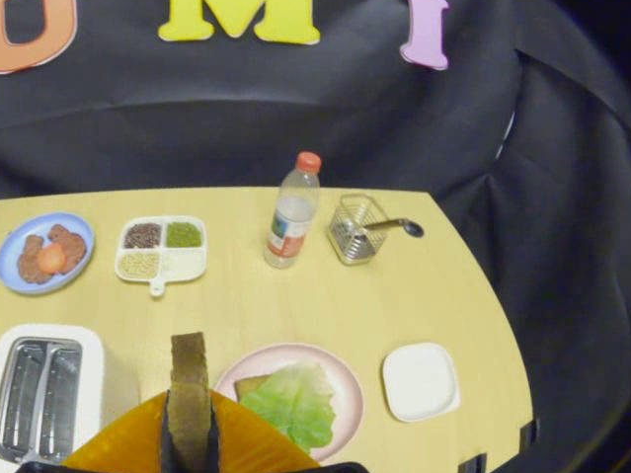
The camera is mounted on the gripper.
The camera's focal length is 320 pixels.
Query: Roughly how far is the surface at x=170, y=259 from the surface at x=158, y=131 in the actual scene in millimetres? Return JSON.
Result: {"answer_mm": 391}
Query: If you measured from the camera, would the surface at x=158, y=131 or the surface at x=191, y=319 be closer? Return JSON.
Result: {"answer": "surface at x=191, y=319"}
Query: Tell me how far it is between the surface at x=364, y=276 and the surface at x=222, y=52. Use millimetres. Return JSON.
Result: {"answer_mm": 615}
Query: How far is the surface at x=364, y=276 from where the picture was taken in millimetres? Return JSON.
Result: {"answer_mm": 595}
